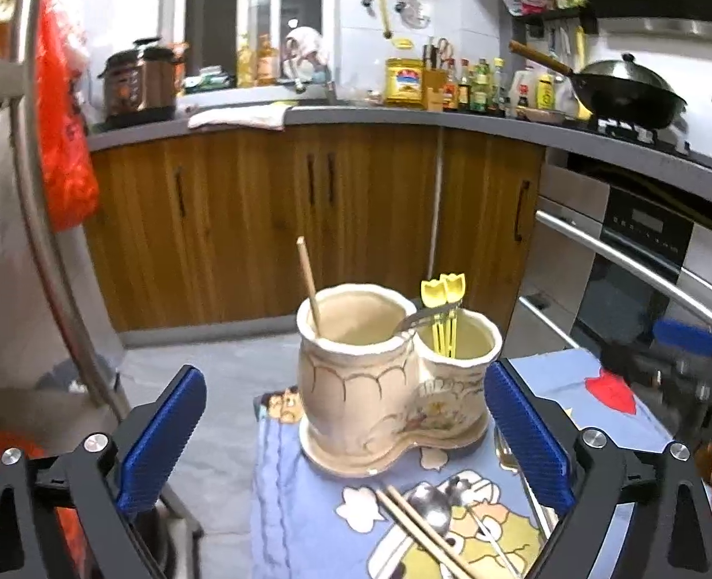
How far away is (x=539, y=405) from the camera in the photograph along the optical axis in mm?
84

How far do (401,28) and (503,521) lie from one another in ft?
5.720

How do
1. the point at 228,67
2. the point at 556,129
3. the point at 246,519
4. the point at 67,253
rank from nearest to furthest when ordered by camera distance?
the point at 556,129 → the point at 246,519 → the point at 67,253 → the point at 228,67

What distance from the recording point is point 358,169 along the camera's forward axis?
105.2 centimetres

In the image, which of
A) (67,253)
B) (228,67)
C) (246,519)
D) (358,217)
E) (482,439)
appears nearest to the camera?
(482,439)

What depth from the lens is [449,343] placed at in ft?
1.002

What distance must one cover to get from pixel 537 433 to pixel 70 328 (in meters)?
0.451

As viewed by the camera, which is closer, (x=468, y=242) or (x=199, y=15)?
(x=468, y=242)

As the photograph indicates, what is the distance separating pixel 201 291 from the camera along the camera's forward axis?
1.102 m

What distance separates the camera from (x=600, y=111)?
674 millimetres

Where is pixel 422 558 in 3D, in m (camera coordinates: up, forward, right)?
(-0.210, 0.213, 0.053)

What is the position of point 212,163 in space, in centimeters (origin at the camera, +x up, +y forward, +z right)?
(36.0, 91.6, -41.6)

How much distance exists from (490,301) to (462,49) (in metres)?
1.063

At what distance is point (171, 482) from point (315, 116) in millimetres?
1072

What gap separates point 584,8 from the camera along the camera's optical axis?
709mm

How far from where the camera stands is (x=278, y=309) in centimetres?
121.9

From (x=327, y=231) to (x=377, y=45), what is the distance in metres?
0.944

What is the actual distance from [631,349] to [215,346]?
4.123ft

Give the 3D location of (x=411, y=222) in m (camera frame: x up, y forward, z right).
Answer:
(0.228, 1.190, 0.192)

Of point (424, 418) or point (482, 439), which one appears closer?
point (424, 418)

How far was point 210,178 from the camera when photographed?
3.070ft

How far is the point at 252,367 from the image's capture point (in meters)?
1.127
